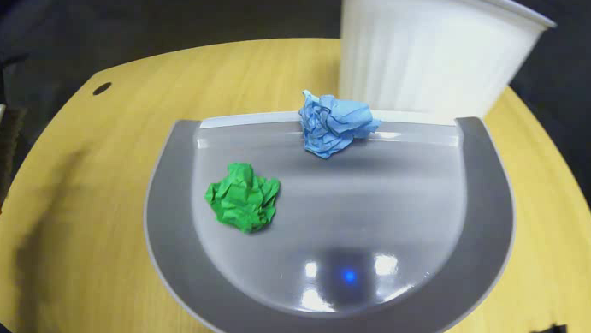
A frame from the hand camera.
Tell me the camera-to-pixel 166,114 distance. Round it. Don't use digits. Thirty centimetres
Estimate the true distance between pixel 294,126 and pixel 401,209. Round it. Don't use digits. Nine centimetres
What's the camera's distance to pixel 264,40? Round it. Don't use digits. Forty-five centimetres
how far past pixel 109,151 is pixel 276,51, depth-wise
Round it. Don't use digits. Fifteen centimetres
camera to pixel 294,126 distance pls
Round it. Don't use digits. Eighteen centimetres
